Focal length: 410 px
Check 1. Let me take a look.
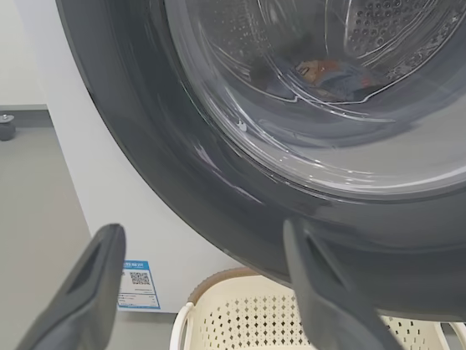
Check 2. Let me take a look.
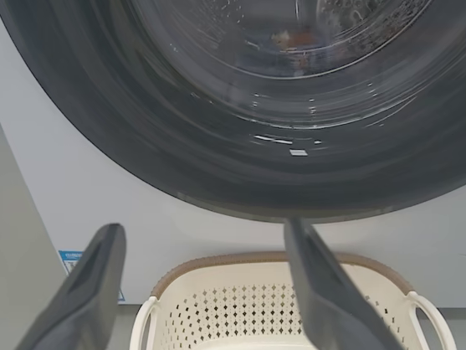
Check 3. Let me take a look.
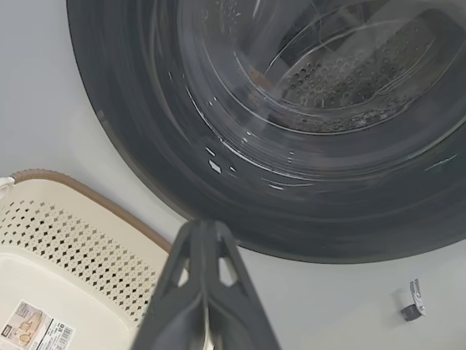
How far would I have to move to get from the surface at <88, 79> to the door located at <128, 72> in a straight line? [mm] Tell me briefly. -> Roughly 41 millimeters.
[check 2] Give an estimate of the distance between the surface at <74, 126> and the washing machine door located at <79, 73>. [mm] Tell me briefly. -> ~49 millimeters
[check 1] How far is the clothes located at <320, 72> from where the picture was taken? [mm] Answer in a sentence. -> It's 407 millimeters away.
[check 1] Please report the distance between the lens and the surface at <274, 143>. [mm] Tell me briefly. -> Roughly 406 millimeters from the viewpoint.
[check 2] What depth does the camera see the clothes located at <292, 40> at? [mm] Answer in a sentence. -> I'd estimate 355 millimeters.
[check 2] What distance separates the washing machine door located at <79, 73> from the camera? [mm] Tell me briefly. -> Somewhere near 319 millimeters.
